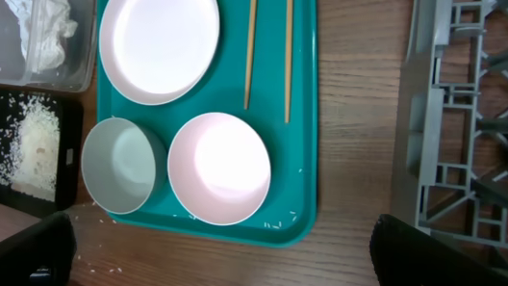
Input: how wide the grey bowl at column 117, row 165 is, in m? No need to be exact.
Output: 0.11
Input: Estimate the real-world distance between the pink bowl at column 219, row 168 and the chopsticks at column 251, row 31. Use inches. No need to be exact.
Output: 6
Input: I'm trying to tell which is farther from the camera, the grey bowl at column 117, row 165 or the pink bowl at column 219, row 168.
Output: grey bowl
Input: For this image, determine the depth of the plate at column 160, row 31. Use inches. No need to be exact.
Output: 16
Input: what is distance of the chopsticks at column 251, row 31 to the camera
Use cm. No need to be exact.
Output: 36
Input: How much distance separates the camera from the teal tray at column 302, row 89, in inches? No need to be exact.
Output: 13
